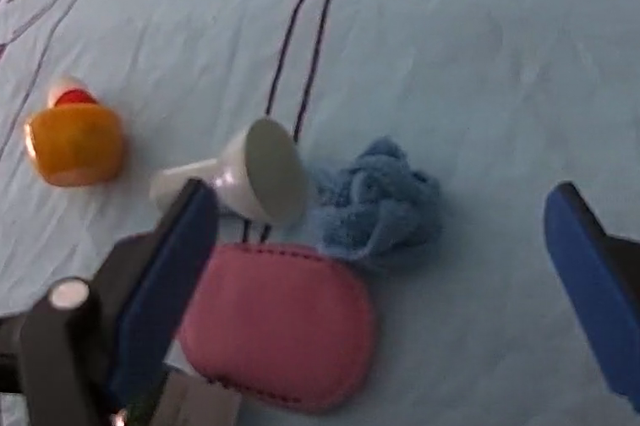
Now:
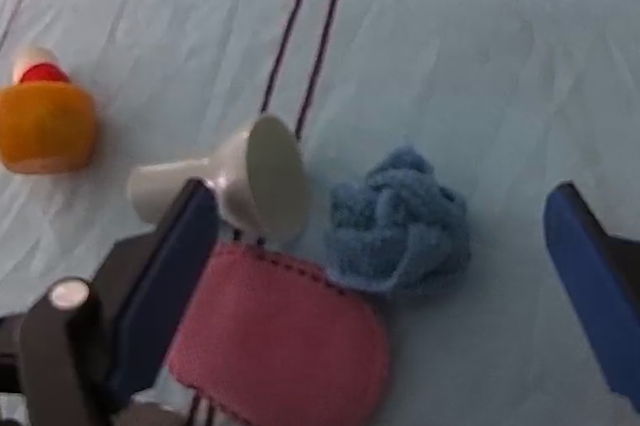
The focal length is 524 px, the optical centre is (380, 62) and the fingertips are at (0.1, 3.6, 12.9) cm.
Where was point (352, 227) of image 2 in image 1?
[333, 206]
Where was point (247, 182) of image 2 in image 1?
[247, 177]
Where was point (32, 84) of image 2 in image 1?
[65, 107]
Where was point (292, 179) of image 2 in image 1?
[291, 174]
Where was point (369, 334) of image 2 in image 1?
[355, 302]
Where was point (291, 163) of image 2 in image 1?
[289, 160]
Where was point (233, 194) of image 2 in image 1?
[237, 189]
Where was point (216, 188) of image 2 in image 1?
[221, 185]
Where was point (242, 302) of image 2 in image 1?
[245, 283]
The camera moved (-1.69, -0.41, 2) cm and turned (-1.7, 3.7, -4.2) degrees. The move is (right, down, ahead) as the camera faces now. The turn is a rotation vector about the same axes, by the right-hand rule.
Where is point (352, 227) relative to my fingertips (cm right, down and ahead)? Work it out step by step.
Same point in image 1: (333, 206)
Lens distortion: small
Without the rotation = (333, 206) rotated by (1.7, -3.7, 4.2) degrees = (289, 186)
Disparity in x = 289 - 352 = -63 px
Pixels from centre = 289 - 380 = -91 px
Depth = (focal length * move right - pixels from centre * move ahead) / disparity = (524 * (-1.69) - (-91) * 2) / (-63) = (-885.56 - (-182)) / (-63) = -703.56 / (-63) = 11.2 cm
Right of the camera: about -0.6 cm
Down from the camera: about 3.7 cm
From the fingertips = (right, down, depth) - fingertips = (-0.6, 3.7, 11.2) - (0.1, 3.6, 12.9) = (-0.7, 0.1, -1.7) cm
Between the fingers? yes
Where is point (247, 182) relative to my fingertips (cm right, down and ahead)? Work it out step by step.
Same point in image 1: (247, 177)
Lens distortion: small
Without the rotation = (247, 177) rotated by (1.7, -3.7, 4.2) degrees = (204, 151)
Disparity in x = 204 - 247 = -43 px
Pixels from centre = 204 - 380 = -176 px
Depth = (focal length * move right - pixels from centre * move ahead) / disparity = (524 * (-1.69) - (-176) * 2) / (-43) = (-885.56 - (-352)) / (-43) = -533.56 / (-43) = 12.4 cm
Right of the camera: about -3.3 cm
Down from the camera: about 3.0 cm
From the fingertips = (right, down, depth) - fingertips = (-3.3, 3.0, 12.4) - (0.1, 3.6, 12.9) = (-3.4, -0.6, -0.5) cm
Between the fingers? maybe
